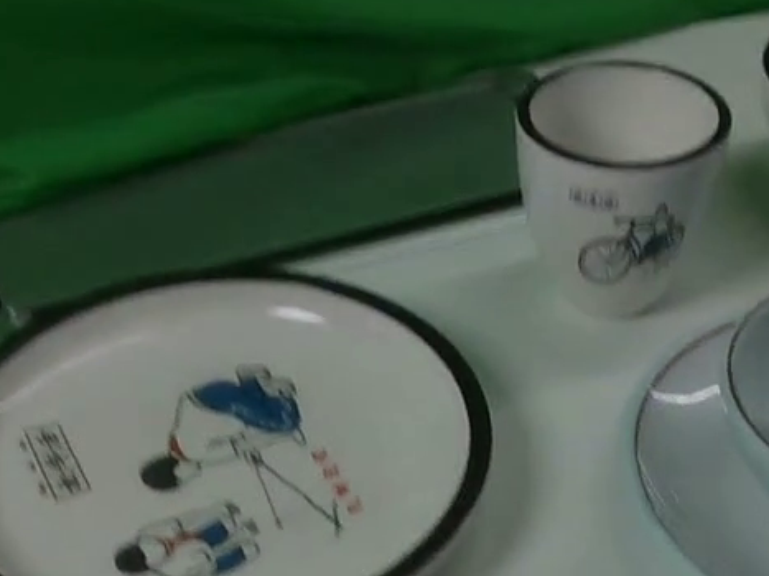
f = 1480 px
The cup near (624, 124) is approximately 6.7 cm in width.
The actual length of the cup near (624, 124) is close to 9.5 cm.
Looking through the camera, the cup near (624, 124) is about 55.8 cm away.
